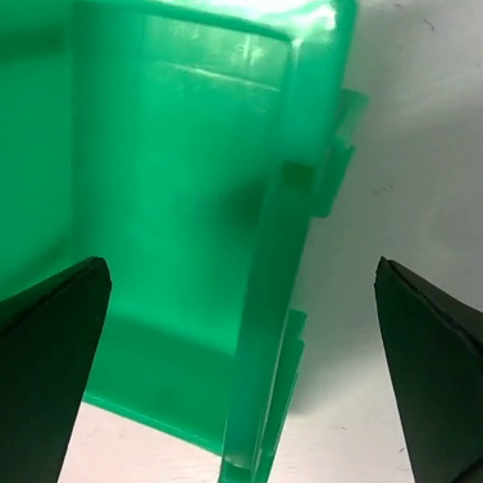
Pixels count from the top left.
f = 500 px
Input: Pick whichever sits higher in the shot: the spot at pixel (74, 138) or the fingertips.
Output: the spot at pixel (74, 138)
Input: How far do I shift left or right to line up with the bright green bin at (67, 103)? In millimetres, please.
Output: 69mm to the left
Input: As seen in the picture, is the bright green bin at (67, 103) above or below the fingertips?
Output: above
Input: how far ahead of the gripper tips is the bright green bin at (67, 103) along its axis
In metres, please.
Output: 0.072m
